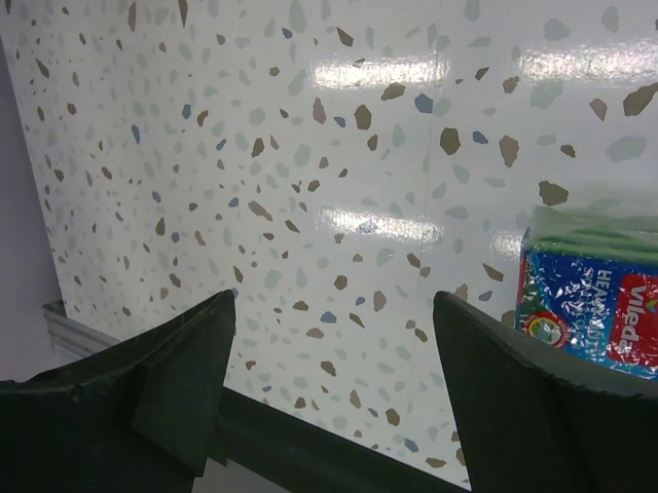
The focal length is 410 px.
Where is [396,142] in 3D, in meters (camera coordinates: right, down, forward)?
(0.045, -0.085, 0.309)

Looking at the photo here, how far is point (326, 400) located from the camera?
1.390 feet

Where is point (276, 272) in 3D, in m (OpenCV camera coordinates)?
(-0.062, 0.020, 0.408)

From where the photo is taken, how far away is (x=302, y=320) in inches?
16.08

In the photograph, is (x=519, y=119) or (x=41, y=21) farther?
(x=41, y=21)

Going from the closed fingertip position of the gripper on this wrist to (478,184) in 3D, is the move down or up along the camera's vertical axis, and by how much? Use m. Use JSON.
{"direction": "up", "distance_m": 0.067}

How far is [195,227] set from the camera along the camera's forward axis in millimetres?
448

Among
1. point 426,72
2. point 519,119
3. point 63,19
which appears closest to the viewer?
point 519,119

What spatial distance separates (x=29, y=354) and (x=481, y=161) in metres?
0.78

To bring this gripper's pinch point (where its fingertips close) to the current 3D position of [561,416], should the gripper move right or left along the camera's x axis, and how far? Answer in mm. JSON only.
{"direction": "right", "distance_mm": 37}

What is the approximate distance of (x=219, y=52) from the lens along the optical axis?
366 millimetres

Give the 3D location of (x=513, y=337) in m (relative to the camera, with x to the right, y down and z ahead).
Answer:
(0.043, 0.021, 0.098)

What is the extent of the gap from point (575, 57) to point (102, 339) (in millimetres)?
687

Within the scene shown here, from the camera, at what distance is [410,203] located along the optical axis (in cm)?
31.7

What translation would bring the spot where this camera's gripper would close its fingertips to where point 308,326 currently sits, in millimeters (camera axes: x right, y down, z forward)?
(-27, 56, 257)

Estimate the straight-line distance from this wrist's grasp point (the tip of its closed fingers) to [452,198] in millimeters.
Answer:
184

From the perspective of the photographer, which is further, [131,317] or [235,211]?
[131,317]

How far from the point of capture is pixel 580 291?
0.22m

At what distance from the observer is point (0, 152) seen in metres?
0.59

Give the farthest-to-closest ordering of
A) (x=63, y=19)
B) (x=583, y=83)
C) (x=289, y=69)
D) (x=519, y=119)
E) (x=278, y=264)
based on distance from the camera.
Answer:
1. (x=63, y=19)
2. (x=278, y=264)
3. (x=289, y=69)
4. (x=519, y=119)
5. (x=583, y=83)

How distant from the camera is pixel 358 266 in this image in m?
0.36

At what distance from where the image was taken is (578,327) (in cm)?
22.1

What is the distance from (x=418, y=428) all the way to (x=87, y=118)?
0.52 metres

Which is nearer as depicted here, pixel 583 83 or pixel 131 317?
pixel 583 83

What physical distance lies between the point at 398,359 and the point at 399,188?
0.15m

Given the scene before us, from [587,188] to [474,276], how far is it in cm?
9.7

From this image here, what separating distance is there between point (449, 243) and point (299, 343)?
194mm
